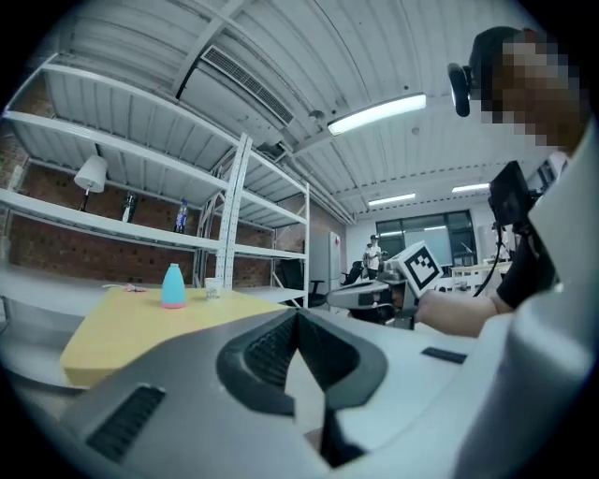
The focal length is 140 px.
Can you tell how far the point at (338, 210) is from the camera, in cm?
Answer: ~387.9 centimeters
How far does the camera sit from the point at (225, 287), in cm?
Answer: ~83.9 centimeters
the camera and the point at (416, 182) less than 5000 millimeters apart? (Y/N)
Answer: Y
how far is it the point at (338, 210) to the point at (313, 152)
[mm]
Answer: ~1948 millimeters
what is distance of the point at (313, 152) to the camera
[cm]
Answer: ~229.8 centimeters
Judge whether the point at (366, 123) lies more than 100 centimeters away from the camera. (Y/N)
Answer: Y
